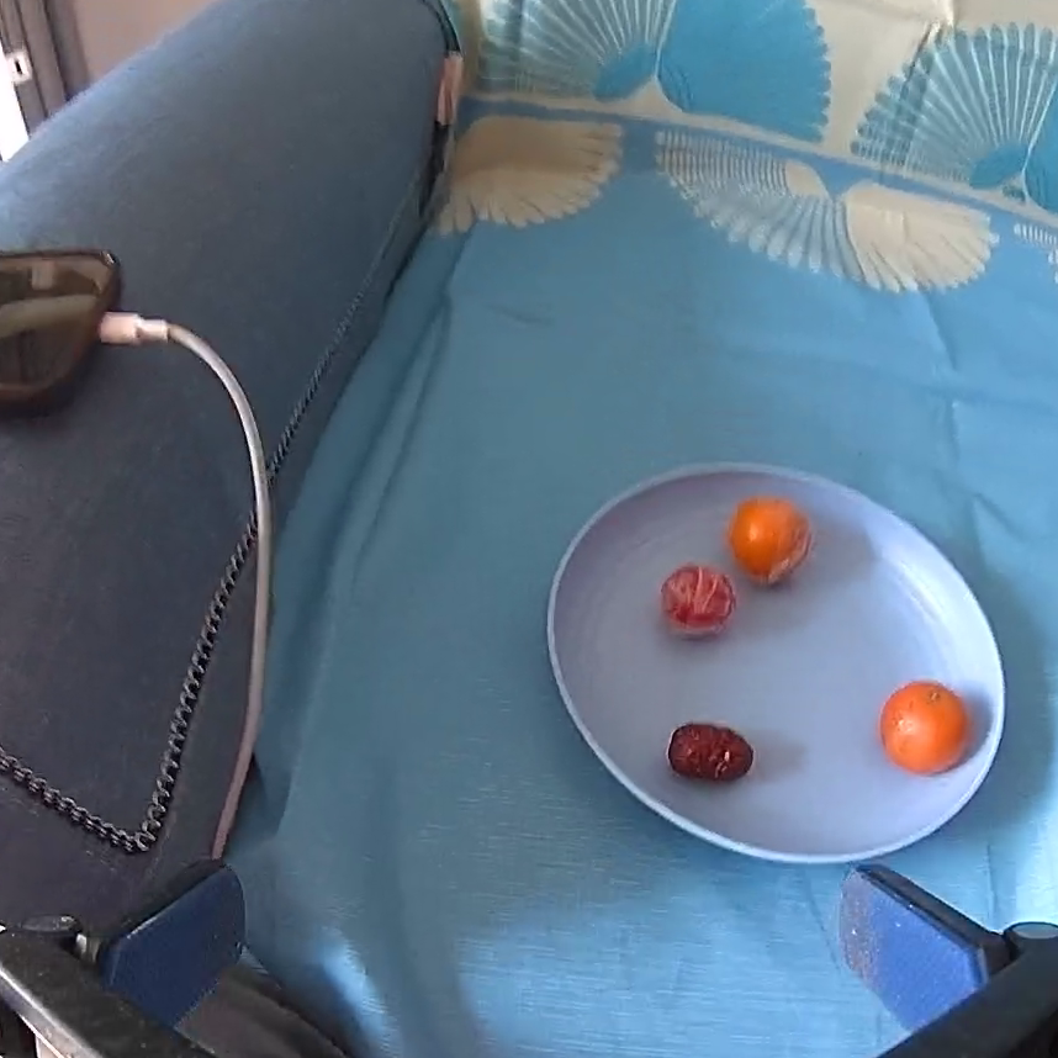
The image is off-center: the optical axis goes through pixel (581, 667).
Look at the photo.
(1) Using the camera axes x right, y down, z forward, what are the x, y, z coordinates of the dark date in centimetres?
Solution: (6.0, 3.9, 34.6)
